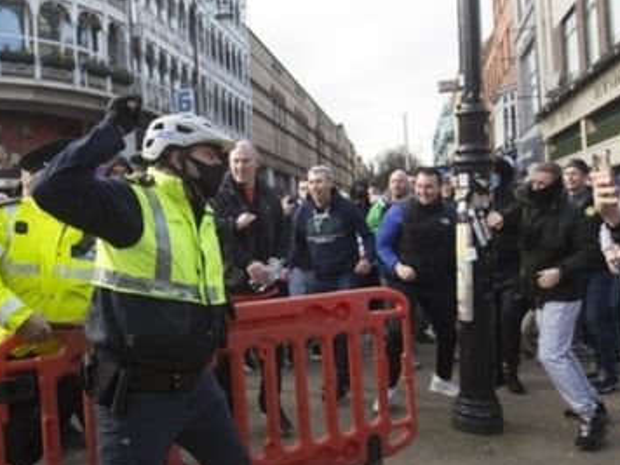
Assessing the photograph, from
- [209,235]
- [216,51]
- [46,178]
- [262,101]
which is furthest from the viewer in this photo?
[262,101]

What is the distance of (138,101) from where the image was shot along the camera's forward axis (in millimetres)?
2713

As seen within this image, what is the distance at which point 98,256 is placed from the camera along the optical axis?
9.31 feet

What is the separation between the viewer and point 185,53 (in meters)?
43.1

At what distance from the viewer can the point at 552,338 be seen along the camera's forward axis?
5000 millimetres

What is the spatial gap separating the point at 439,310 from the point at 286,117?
73.5 meters

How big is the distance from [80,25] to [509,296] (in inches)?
1129

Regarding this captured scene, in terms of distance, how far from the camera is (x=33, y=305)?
12.4 feet

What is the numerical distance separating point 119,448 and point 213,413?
1.54 feet

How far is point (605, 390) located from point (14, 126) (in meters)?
27.5

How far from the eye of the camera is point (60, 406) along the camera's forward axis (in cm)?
362

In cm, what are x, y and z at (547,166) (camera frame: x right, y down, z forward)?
(181, -50, 565)

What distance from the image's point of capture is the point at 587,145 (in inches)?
973

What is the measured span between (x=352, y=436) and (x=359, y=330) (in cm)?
57

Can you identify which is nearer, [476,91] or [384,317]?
[384,317]

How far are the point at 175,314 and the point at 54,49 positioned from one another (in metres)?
29.8

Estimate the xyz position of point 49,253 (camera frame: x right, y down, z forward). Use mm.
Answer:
(-1276, 106, 3814)

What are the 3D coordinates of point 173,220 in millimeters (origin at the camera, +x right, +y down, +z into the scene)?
(-505, -43, 2853)

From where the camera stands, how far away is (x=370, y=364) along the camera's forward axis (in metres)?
7.94

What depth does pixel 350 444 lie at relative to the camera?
13.2ft

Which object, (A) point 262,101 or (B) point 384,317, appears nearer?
(B) point 384,317

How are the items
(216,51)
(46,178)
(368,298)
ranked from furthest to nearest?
(216,51), (368,298), (46,178)

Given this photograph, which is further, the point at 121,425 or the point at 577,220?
the point at 577,220
